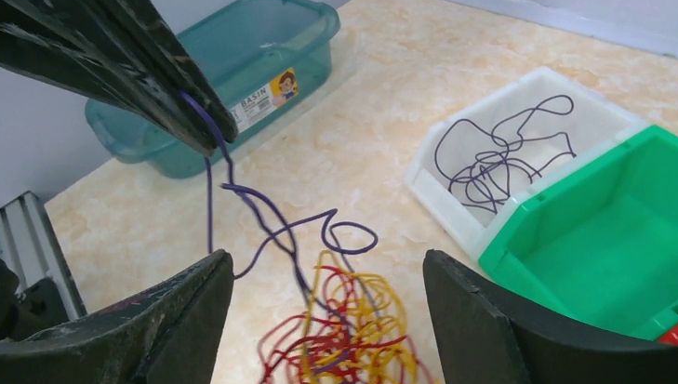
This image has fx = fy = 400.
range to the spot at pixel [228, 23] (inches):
27.1
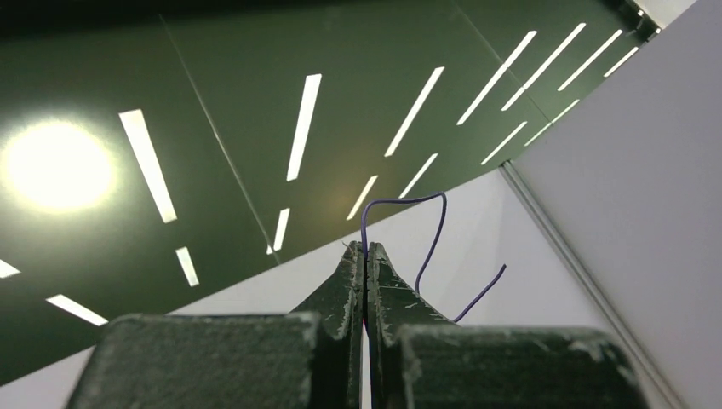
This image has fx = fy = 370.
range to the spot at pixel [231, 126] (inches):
46.4
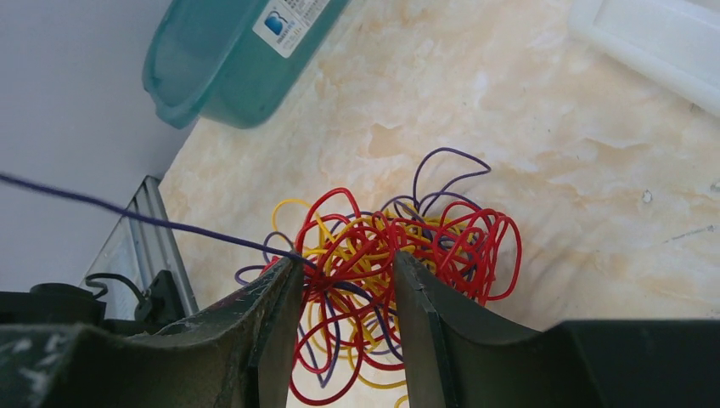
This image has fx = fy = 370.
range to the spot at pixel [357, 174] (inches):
11.3
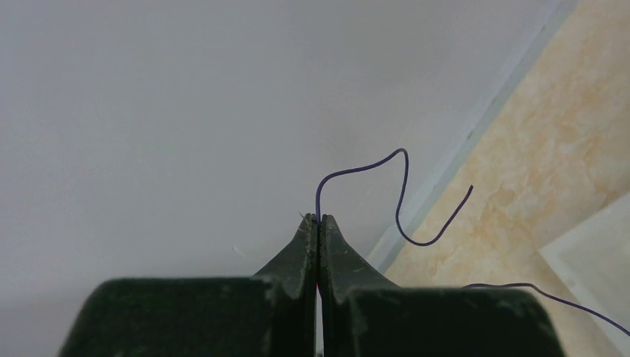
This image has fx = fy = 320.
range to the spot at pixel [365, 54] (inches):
14.7
